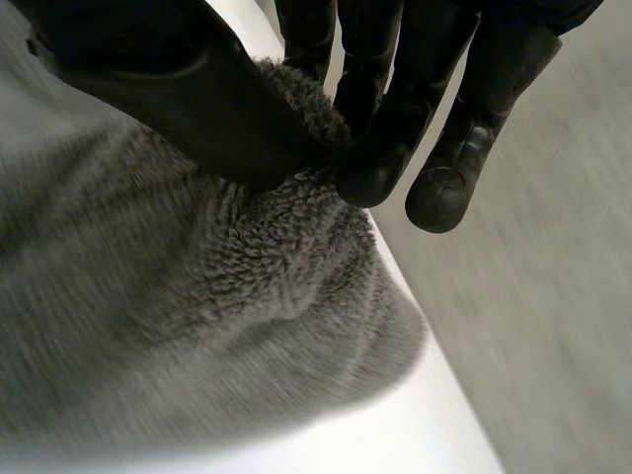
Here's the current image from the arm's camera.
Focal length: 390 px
distance camera to the spot at 622,316: 20.1 in
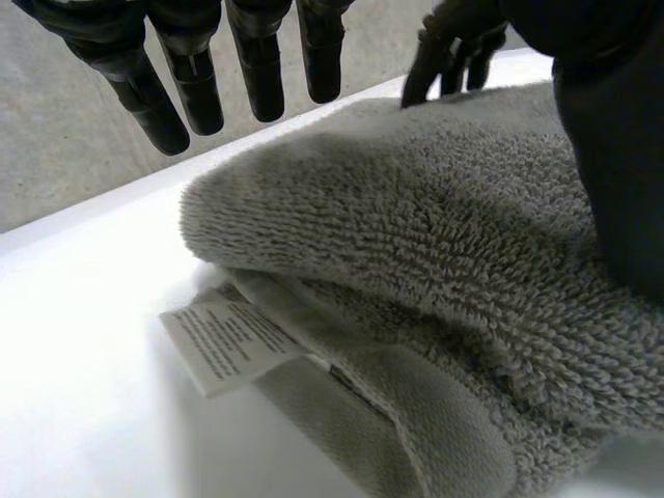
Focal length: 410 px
distance camera to the spot at 344,72: 30.2 in
